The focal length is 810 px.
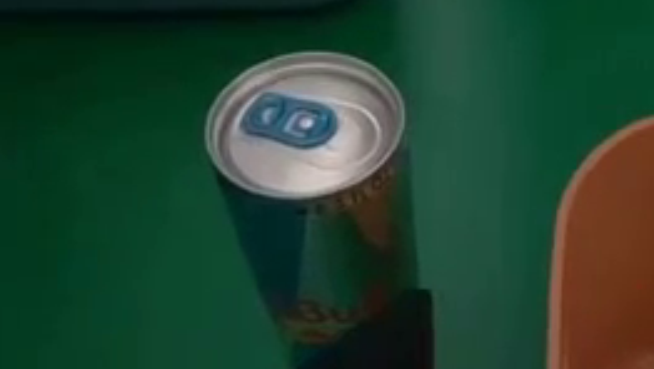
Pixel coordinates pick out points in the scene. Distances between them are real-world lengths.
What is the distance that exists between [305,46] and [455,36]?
0.080m

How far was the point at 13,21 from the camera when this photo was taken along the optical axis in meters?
0.480

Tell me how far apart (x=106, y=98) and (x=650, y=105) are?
0.891 feet

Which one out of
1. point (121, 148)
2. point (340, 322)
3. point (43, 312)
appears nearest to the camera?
point (340, 322)

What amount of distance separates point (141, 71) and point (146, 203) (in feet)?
0.292

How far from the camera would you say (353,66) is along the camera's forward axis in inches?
9.11

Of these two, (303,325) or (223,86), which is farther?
(223,86)

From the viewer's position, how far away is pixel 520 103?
397 millimetres

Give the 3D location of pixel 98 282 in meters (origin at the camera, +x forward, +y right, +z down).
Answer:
(0.361, -0.093, 0.041)

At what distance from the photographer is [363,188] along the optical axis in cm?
20.9

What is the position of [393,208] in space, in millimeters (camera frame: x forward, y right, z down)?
(226, 19, 7)

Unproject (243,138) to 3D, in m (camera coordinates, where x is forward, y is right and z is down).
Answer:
(0.219, -0.021, -0.012)

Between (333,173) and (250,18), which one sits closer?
(333,173)

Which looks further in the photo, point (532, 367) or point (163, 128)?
point (163, 128)

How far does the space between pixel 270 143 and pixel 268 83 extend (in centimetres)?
2.2

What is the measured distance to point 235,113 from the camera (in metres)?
0.225

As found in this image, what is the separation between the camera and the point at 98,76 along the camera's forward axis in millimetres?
443

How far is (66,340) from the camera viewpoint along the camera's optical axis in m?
0.345

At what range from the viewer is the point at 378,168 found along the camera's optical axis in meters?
0.209

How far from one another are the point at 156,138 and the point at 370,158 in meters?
0.220

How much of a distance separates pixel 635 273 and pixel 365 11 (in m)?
0.247

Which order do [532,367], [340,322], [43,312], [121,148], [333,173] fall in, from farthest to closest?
[121,148], [43,312], [532,367], [340,322], [333,173]

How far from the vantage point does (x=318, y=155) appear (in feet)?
0.698
